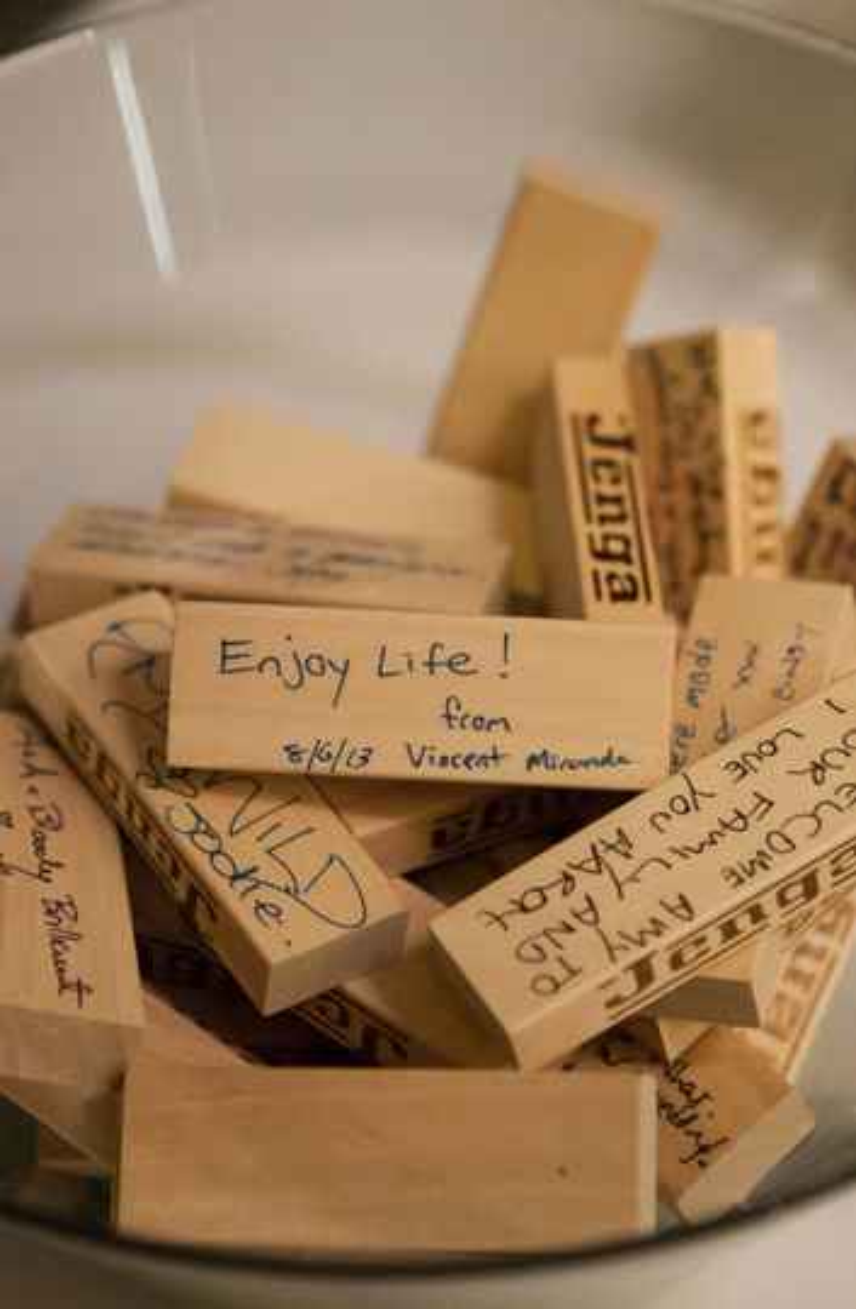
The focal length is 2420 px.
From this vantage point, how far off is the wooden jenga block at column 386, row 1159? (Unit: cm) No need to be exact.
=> About 33 centimetres.
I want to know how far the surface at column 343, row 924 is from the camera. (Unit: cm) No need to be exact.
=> The depth is 35 centimetres.
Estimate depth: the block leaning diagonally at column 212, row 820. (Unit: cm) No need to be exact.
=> It's 36 centimetres away.
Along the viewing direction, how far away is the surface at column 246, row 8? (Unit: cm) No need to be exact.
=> The camera is 46 centimetres from the surface at column 246, row 8.
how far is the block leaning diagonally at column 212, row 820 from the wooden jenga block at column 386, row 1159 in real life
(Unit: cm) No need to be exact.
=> The distance is about 6 centimetres.
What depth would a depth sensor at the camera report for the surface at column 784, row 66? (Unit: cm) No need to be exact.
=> Its depth is about 47 centimetres.
